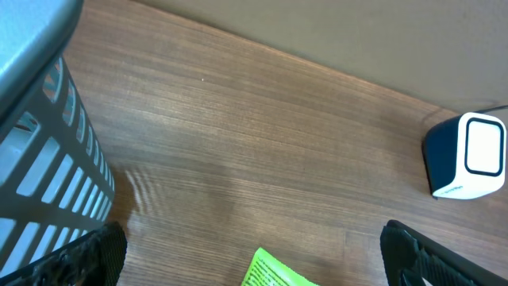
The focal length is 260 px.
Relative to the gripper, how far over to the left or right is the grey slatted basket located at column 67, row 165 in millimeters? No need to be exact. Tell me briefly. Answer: From here, 112 millimetres left.
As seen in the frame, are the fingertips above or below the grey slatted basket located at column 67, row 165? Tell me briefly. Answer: In the frame, the fingertips are below the grey slatted basket located at column 67, row 165.
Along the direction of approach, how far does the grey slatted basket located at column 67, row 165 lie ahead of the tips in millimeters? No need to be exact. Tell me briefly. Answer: The grey slatted basket located at column 67, row 165: 61 millimetres.
